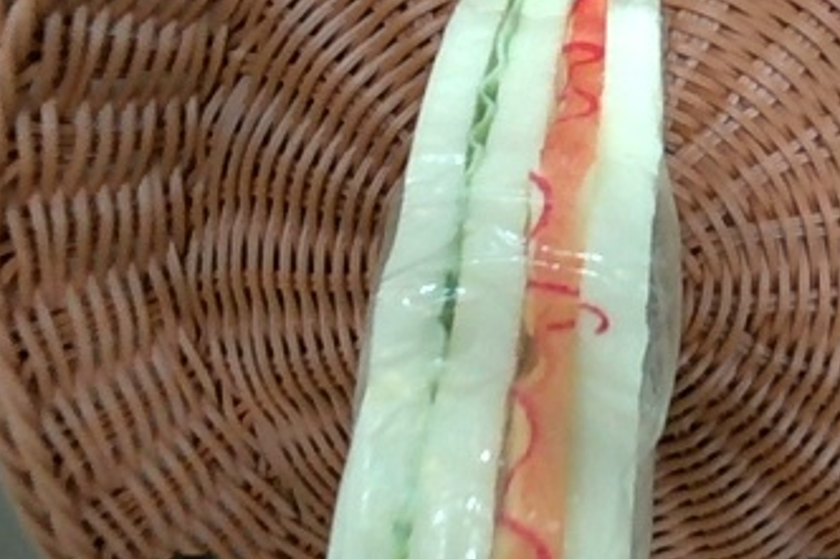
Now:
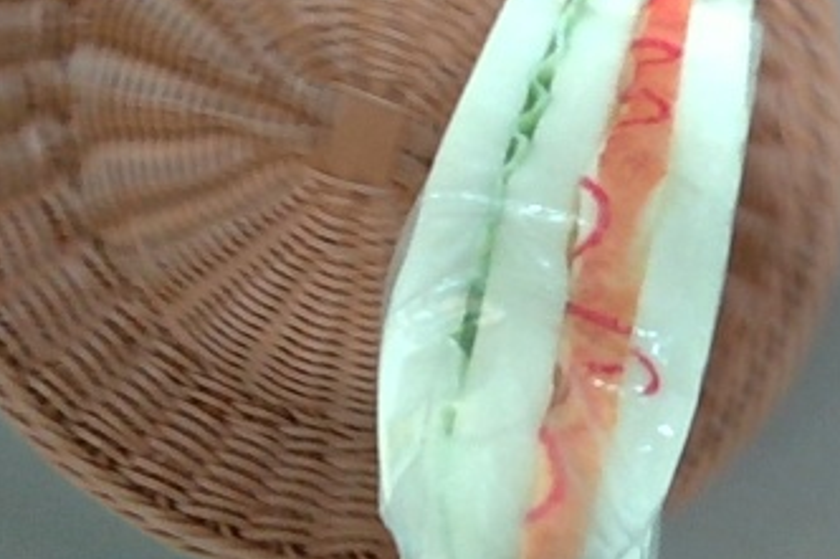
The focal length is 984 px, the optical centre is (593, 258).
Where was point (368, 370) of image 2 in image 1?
hidden
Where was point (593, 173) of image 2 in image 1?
moved
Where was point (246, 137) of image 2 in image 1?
hidden
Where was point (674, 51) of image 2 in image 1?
moved
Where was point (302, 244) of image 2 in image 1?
hidden
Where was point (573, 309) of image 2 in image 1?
moved
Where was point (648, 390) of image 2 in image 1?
moved
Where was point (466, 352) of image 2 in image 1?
moved
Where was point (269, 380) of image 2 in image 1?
hidden
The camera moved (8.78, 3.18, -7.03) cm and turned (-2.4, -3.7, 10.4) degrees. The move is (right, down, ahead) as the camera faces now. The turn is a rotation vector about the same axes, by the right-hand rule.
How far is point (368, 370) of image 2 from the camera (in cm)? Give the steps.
In image 1: hidden, so can't triangulate
Estimated depth ≈ 34.5 cm
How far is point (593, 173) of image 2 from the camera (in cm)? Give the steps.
In image 1: it moved, so can't triangulate
Estimated depth ≈ 15.7 cm
